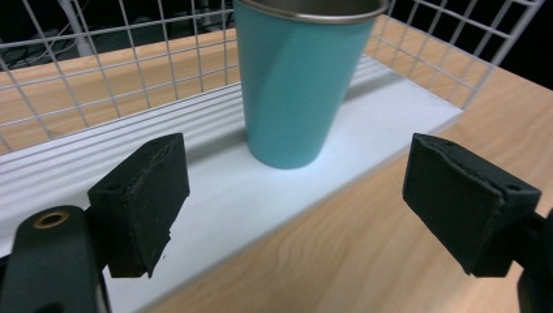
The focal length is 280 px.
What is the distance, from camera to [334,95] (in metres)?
0.178

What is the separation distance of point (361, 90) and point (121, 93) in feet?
0.833

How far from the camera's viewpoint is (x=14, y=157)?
0.202 metres

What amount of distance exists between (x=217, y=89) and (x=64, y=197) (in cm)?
16.0

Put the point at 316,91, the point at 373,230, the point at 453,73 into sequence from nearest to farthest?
1. the point at 316,91
2. the point at 373,230
3. the point at 453,73

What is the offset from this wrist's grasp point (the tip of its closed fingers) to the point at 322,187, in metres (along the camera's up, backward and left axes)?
(-0.021, -0.104, -0.025)

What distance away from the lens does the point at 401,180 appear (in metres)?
0.237

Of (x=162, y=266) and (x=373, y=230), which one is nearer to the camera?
(x=162, y=266)

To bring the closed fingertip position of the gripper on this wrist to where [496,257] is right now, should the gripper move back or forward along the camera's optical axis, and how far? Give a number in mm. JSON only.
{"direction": "back", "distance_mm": 39}

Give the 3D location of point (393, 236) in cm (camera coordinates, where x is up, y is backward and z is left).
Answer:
(-5.7, -20.0, -8.2)

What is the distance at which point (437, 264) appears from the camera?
188mm

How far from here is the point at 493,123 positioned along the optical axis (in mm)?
314

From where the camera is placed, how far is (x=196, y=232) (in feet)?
0.584

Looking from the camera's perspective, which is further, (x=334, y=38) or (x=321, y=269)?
(x=321, y=269)

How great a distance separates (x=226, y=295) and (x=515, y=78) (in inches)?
18.73

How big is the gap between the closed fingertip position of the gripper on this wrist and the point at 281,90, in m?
0.070

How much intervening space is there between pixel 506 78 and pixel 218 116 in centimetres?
40.6

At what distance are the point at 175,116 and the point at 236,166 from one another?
8.2 centimetres

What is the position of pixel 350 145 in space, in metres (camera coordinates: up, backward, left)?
(0.010, -0.248, -0.064)

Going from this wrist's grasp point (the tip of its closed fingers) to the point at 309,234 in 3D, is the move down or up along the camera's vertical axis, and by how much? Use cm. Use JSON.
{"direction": "down", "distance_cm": 5.1}

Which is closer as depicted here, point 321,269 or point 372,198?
point 321,269

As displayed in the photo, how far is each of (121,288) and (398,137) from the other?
24.5 centimetres

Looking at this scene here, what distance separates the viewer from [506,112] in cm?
33.1

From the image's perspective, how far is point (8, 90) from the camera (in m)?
0.273

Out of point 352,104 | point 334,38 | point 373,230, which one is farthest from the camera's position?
point 352,104

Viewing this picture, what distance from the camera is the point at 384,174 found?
0.241 m

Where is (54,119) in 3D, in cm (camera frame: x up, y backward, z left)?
(3.4, -25.1, 19.9)
